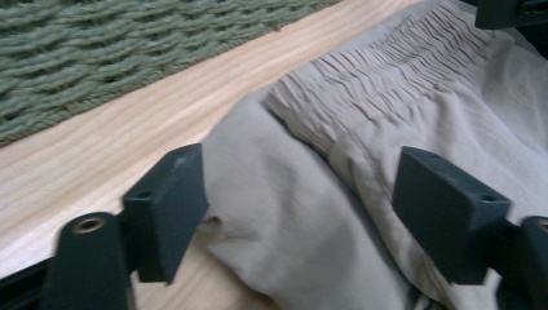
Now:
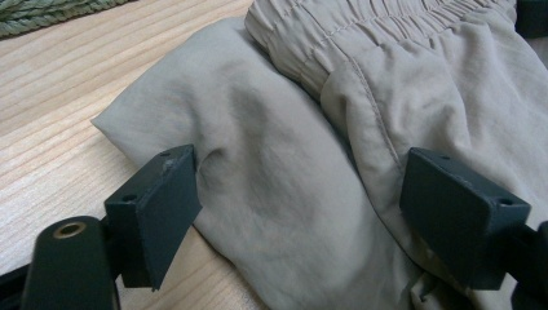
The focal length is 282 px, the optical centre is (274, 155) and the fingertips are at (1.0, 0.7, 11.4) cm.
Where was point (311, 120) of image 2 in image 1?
[323, 175]
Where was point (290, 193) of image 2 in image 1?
[317, 235]
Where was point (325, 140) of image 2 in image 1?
[337, 191]
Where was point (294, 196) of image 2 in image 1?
[320, 238]
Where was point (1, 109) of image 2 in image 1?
[82, 173]
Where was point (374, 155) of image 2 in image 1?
[375, 200]
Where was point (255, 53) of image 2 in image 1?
[275, 122]
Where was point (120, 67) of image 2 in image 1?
[168, 133]
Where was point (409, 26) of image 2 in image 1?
[392, 98]
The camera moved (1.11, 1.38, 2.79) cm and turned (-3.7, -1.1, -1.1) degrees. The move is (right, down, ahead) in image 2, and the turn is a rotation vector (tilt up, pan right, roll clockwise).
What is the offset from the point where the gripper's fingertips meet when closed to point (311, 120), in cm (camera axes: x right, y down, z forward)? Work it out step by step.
Match in image 1: (323, 175)
Lens distortion: small
Without the rotation = (323, 175) rotated by (3.7, 1.1, 1.1) degrees = (328, 158)
Shift in y = 158 − 120 = 38 px
Pixels from centre = 158 − 155 = 3 px
Depth = (focal length × move down − pixels from centre × move ahead) ÷ shift = (282 × 1.38 − 3 × 2.79) ÷ 38 = (389.16 − 8.37) ÷ 38 = 380.79 ÷ 38 = 10.0 cm
Right of the camera = (x − centre x) × depth ÷ focal length = (311 − 274) × 10.0 ÷ 282 = 1.3 cm
Down from the camera = (y − centre y) × depth ÷ focal length = (120 − 155) × 10.0 ÷ 282 = -1.2 cm
Offset = (right, down, depth) − fingertips = (1.3, -1.2, 10.0) − (1.0, 0.7, 11.4) = (0.3, -1.9, -1.4) cm
Between the fingers? no
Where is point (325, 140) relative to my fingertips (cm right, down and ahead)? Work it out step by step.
Match in image 1: (337, 191)
Lens distortion: small
Without the rotation = (337, 191) rotated by (3.7, 1.1, 1.1) degrees = (342, 174)
Shift in y = 174 − 140 = 34 px
Pixels from centre = 174 − 155 = 19 px
Depth = (focal length × move down − pixels from centre × move ahead) ÷ shift = (282 × 1.38 − 19 × 2.79) ÷ 34 = (389.16 − 53.01) ÷ 34 = 336.15 ÷ 34 = 9.9 cm
Right of the camera = (x − centre x) × depth ÷ focal length = (325 − 274) × 9.9 ÷ 282 = 1.8 cm
Down from the camera = (y − centre y) × depth ÷ focal length = (140 − 155) × 9.9 ÷ 282 = -0.5 cm
Offset = (right, down, depth) − fingertips = (1.8, -0.5, 9.9) − (1.0, 0.7, 11.4) = (0.8, -1.2, -1.5) cm
Between the fingers? maybe
